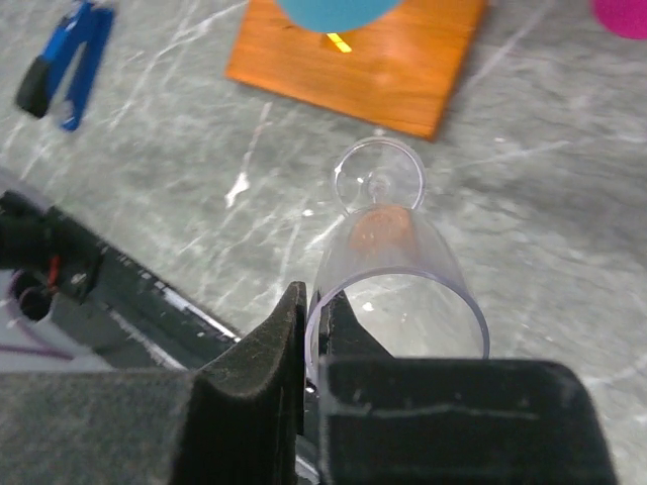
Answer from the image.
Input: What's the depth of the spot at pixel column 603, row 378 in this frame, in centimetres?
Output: 30
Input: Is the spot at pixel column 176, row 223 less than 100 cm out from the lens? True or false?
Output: True.
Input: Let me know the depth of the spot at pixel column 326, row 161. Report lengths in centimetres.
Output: 39
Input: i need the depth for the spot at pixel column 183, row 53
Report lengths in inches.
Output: 18
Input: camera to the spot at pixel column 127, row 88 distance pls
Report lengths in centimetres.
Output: 50
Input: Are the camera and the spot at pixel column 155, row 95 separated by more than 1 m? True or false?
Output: False.
